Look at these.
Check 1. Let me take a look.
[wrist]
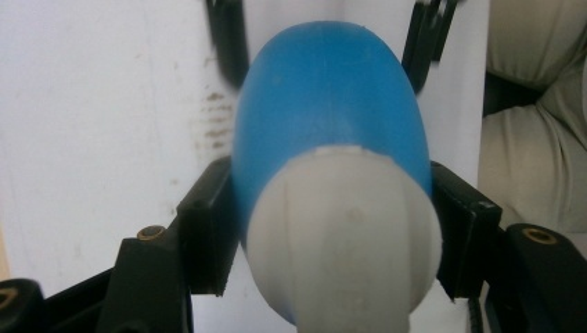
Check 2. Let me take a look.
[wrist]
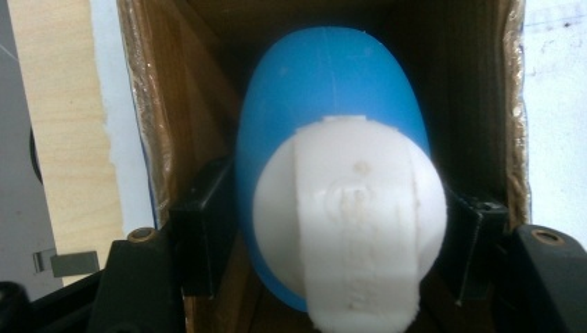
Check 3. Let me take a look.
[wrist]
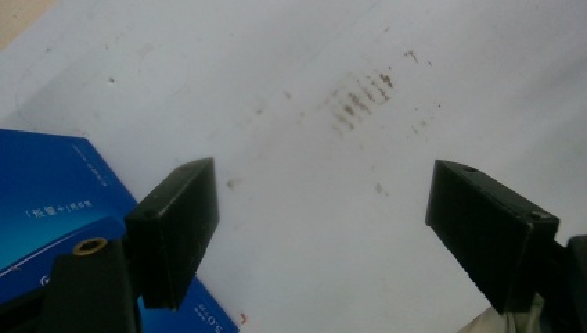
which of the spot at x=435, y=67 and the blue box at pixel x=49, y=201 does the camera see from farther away spot at x=435, y=67
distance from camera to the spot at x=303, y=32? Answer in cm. 28.4
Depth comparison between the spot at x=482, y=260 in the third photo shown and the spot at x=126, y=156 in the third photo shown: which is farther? spot at x=126, y=156 in the third photo shown
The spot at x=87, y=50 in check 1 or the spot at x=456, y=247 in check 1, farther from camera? spot at x=87, y=50 in check 1
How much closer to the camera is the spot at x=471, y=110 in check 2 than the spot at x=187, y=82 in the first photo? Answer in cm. 19.3
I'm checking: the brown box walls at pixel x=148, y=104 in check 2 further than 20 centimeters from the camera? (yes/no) No
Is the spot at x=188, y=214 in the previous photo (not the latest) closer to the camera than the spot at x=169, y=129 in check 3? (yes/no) Yes
